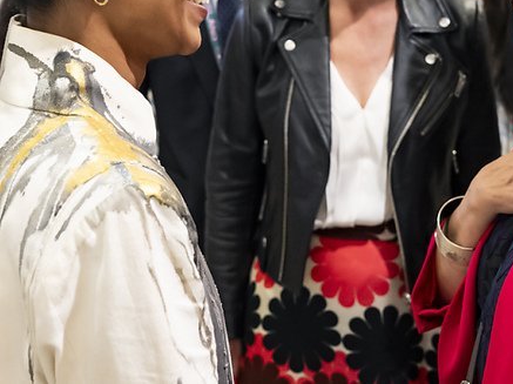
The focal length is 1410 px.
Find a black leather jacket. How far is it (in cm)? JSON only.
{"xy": [297, 127], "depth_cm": 207.4}
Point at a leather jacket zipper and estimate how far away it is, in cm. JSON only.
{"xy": [390, 168], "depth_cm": 207.1}
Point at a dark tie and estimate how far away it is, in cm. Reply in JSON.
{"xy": [227, 0], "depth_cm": 238.8}
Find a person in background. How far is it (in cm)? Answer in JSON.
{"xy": [499, 13], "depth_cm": 288.4}
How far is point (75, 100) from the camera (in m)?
1.423
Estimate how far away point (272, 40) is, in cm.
211.2
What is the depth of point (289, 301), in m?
2.087
